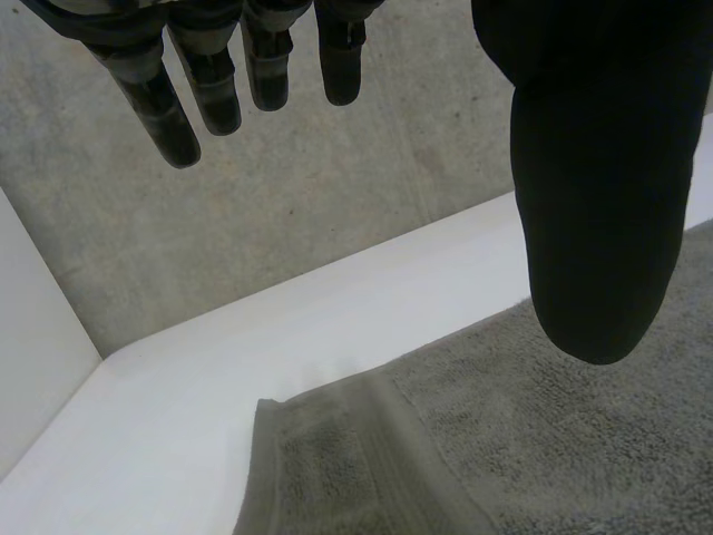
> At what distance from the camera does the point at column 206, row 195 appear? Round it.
66 cm.
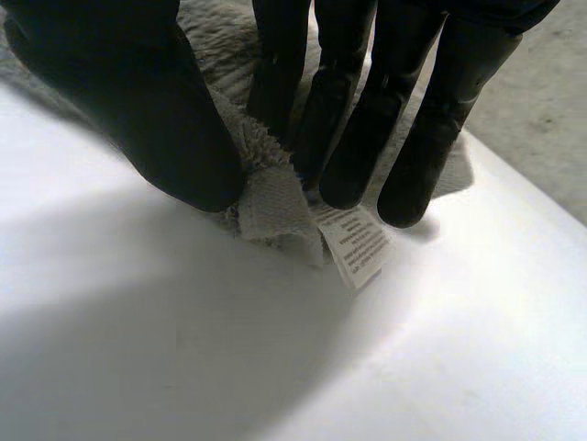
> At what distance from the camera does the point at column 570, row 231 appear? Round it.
46 cm.
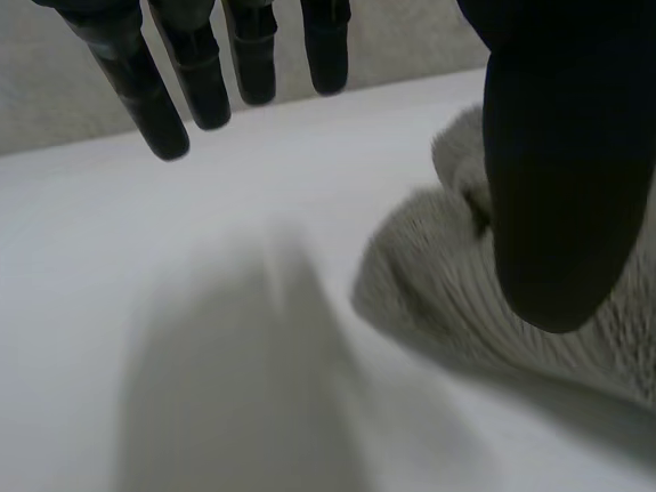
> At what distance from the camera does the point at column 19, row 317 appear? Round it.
29 cm.
